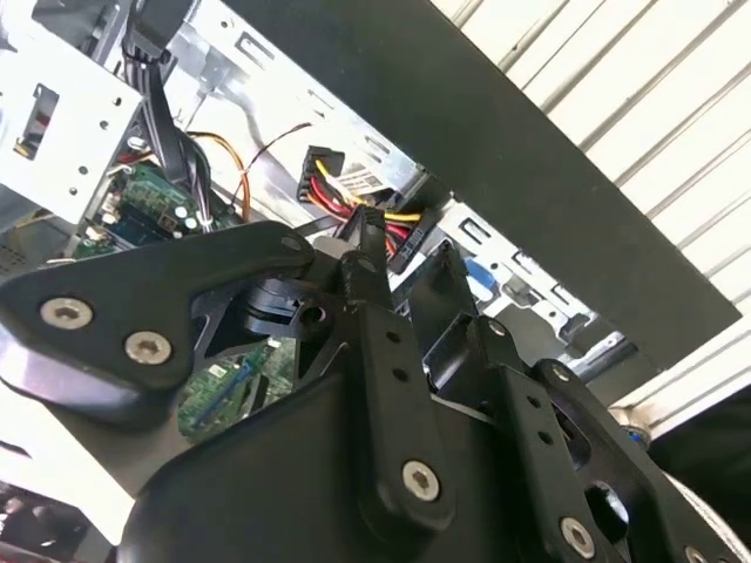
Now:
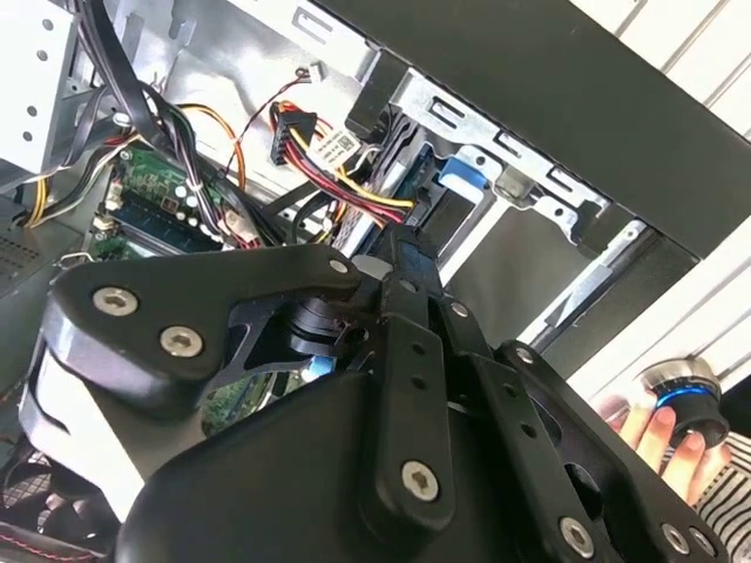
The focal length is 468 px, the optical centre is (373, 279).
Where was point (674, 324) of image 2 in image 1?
hidden
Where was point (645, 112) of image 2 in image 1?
[640, 256]
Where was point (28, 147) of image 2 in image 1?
[73, 200]
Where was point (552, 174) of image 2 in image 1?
[555, 289]
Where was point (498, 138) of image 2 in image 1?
[515, 257]
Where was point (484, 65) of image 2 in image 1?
[516, 203]
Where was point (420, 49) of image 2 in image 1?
[465, 183]
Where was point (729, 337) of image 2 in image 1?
[663, 393]
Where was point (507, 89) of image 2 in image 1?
[532, 224]
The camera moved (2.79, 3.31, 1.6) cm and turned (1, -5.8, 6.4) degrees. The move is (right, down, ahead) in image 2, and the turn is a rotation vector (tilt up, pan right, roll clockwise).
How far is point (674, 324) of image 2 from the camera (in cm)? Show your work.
Same point in image 1: hidden, so can't triangulate
Estimated depth: about 38.5 cm
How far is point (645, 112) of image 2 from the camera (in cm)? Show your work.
Same point in image 1: (640, 256)
Lens distortion: small
Corrected for the turn = (640, 256) rotated by (-1, 5.8, -6.4) degrees = (702, 229)
Disparity in y = 229 - 112 = 117 px
Pixels from centre = 229 - 279 = -50 px
Depth = (focal length * move down - pixels from centre * move ahead) / disparity = (468 * 3.31 - (-50) * 1.6) / 117 = (1549.08 - (-80)) / 117 = 1629.08 / 117 = 13.9 cm
